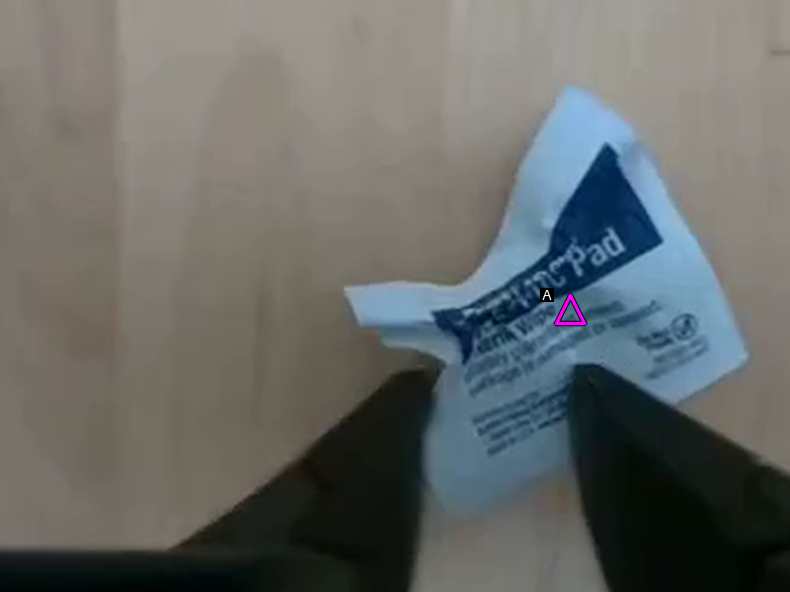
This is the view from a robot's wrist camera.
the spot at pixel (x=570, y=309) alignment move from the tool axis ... Right: 0.8 cm / up: 1.7 cm.
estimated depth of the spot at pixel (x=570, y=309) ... 9.5 cm.
